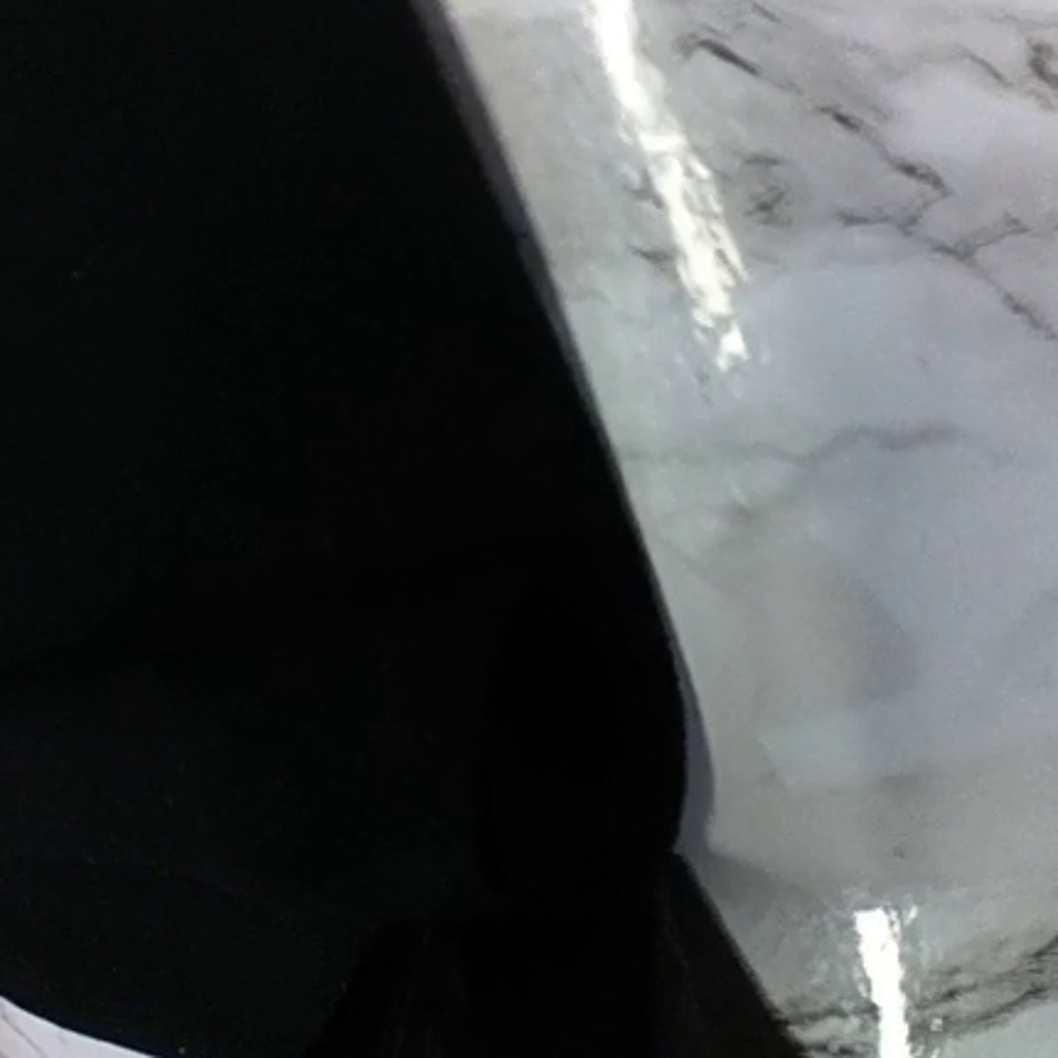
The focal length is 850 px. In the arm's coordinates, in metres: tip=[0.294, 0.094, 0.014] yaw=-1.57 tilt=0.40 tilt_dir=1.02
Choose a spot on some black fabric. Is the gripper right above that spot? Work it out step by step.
Black fabric: at (217, 645)
Spot straight below the gripper: (537, 907)
Error right in the picture ≈ -0.043 m
Error up in the picture ≈ 0.028 m
Picture right, in the arm's axes = (cos(yaw), sin(yaw)) = (cos(-1.57), sin(-1.57)) = (0.001, -1.000)
Picture up, in the arm's axes = (-sin(yaw), cos(yaw)) = (1.000, 0.001)
Move = error right * picture right + error up * picture up = -0.043 * (0.001, -1.000) + 0.028 * (1.000, 0.001) = (0.028, 0.043) m
Goal = tip + move = (0.294, 0.094) + (0.028, 0.043) = (0.322, 0.137) m
Distance to move = sqrt(0.028^2 + 0.043^2) = 0.051 m
Lined up (within 0.02 m)? 0.051 >= 0.02, so no
